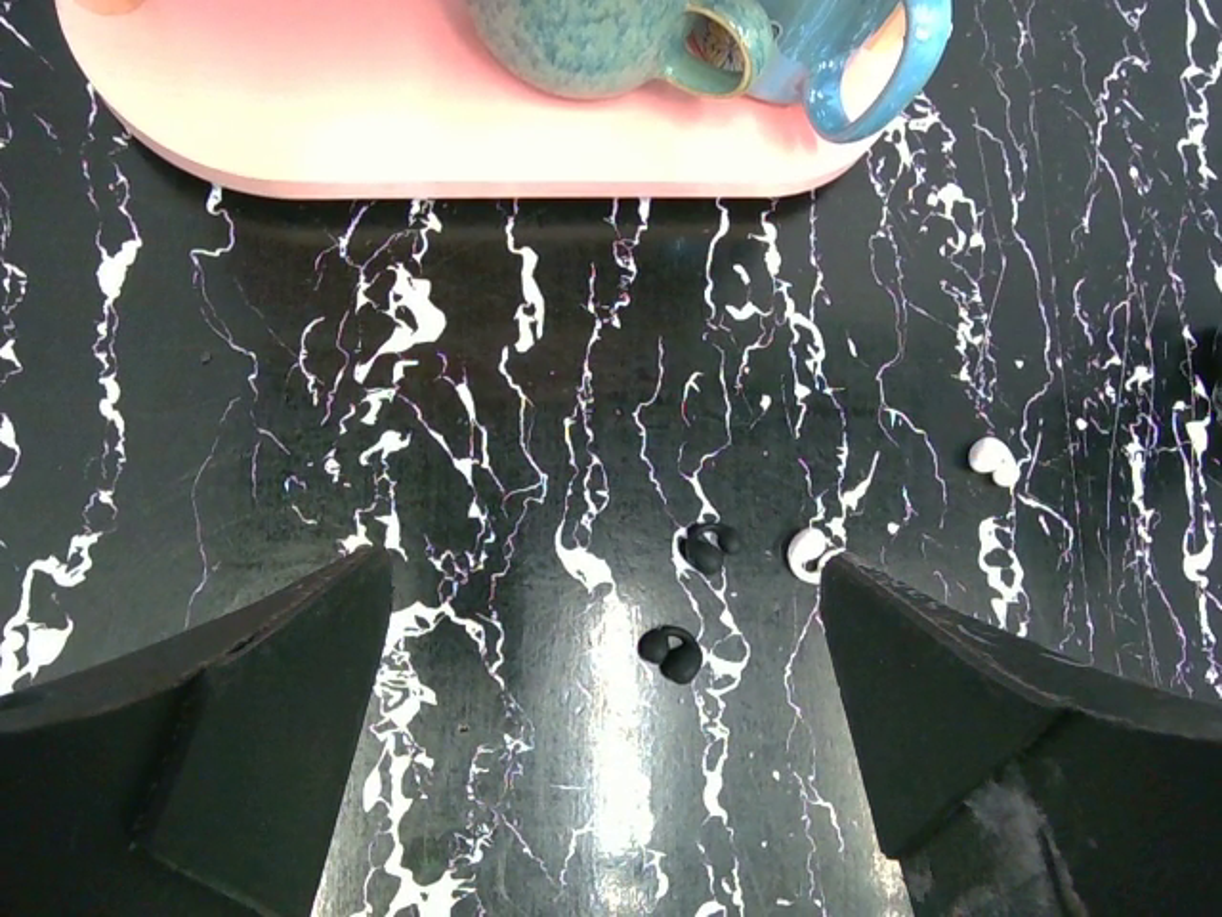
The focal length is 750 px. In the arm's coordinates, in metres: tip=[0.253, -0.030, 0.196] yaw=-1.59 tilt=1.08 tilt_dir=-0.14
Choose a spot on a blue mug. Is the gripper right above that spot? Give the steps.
Blue mug: at (821, 33)
Where the gripper would land: (517, 593)
Error right in the image ≈ 0.112 m
Error up in the image ≈ 0.231 m
Image right, in the arm's axes = (cos(yaw), sin(yaw)) = (cos(-1.59), sin(-1.59)) = (-0.019, -1.000)
Image up, in the arm's axes = (-sin(yaw), cos(yaw)) = (1.000, -0.019)
Move = error right · image right + error up · image up = 0.112 · (-0.019, -1.000) + 0.231 · (1.000, -0.019) = (0.229, -0.116) m
Target = tip + move = (0.253, -0.030) + (0.229, -0.116) = (0.482, -0.146) m
Distance to move = √(0.229² + (-0.116)²) = 0.257 m
Lined up (within 0.02 m)? 0.257 ≥ 0.02, so no
